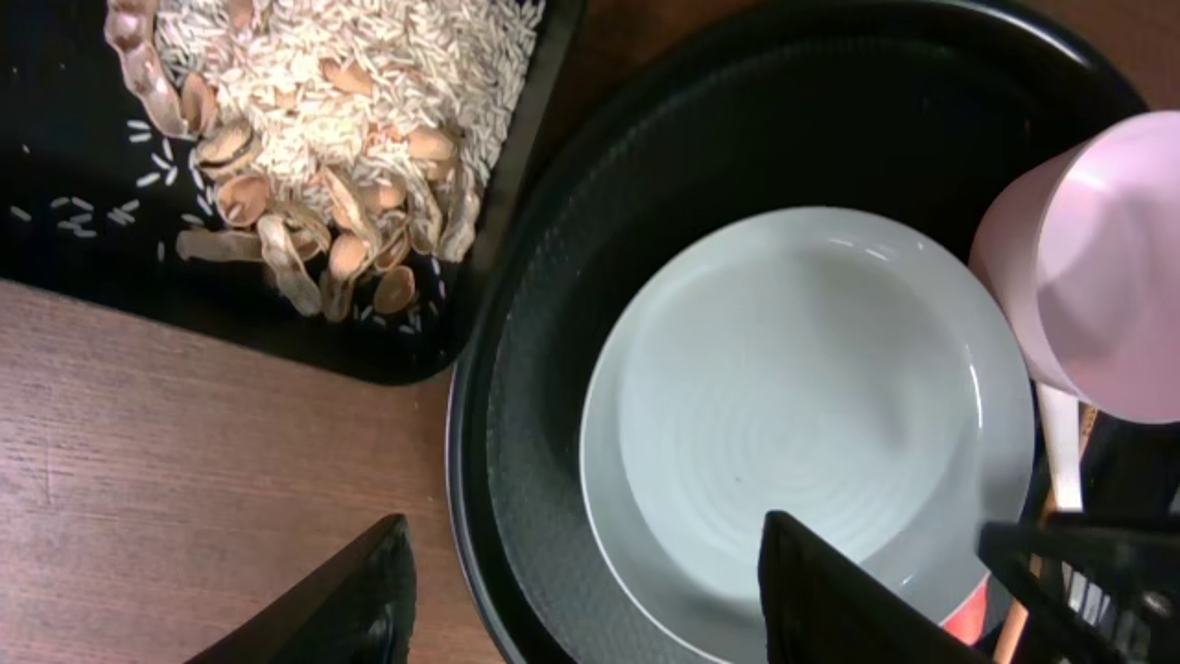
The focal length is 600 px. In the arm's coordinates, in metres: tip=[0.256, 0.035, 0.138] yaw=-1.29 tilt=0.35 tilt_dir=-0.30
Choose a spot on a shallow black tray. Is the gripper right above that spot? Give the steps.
Shallow black tray: at (74, 259)
Going straight down, the gripper lands at: (519, 357)
Gap right in the picture: about -0.146 m
Gap up in the picture: about 0.039 m
Picture right, in the arm's axes = (cos(yaw), sin(yaw)) = (cos(-1.29), sin(-1.29)) = (0.277, -0.961)
Picture up, in the arm's axes = (-sin(yaw), cos(yaw)) = (0.961, 0.277)
Move = gap right * picture right + gap up * picture up = -0.146 * (0.277, -0.961) + 0.039 * (0.961, 0.277) = (-0.003, 0.151) m
Goal = tip + move = (0.256, 0.035) + (-0.003, 0.151) = (0.253, 0.186) m
Distance to move = sqrt((-0.003)^2 + 0.151^2) = 0.151 m
Lined up (within 0.02 m)? 0.151 >= 0.02, so no
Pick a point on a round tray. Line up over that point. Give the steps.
Round tray: at (526, 443)
Going straight down, the gripper lands at: (519, 357)
Gap right in the picture: about 0.002 m
Gap up in the picture: about -0.037 m
Picture right, in the arm's axes = (cos(yaw), sin(yaw)) = (cos(-1.29), sin(-1.29)) = (0.277, -0.961)
Picture up, in the arm's axes = (-sin(yaw), cos(yaw)) = (0.961, 0.277)
Move = gap right * picture right + gap up * picture up = 0.002 * (0.277, -0.961) + (-0.037) * (0.961, 0.277) = (-0.035, -0.012) m
Goal = tip + move = (0.256, 0.035) + (-0.035, -0.012) = (0.221, 0.023) m
Distance to move = sqrt((-0.035)^2 + (-0.012)^2) = 0.037 m
Lined up before moving (within 0.02 m)? 0.037 >= 0.02, so no
